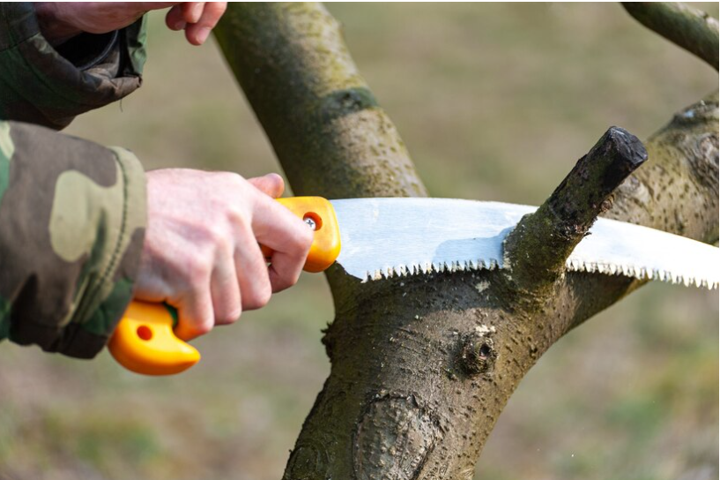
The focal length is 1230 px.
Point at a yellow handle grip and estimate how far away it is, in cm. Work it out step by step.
Location: (157, 320)
Edge pixels: (120, 363), (335, 216)
Size in pixels = √((335 - 120)² + (363 - 216)²) = 260 px
Physical size ≈ 13.5 cm
Distance from the camera = focal length · physical size / size in pixels = 1230 · 13.5 / 260 = 63.9 cm
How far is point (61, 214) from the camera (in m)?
0.59
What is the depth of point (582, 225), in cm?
70.1
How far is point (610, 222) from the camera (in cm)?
80.1
